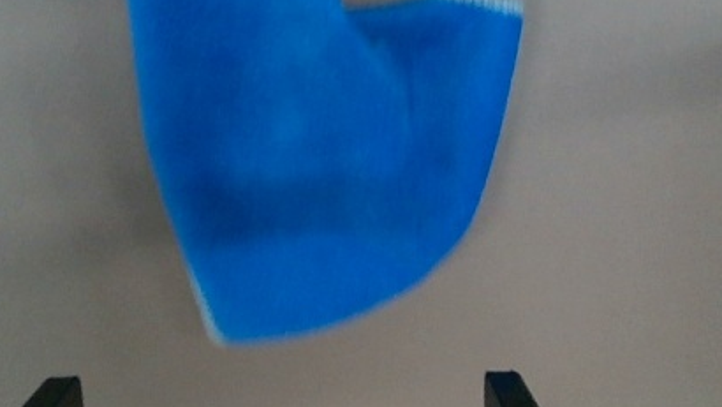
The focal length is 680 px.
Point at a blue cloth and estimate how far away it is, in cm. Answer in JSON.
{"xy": [321, 133], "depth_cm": 28.3}
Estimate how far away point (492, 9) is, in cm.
28.5
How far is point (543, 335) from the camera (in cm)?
34.6
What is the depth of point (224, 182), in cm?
29.7
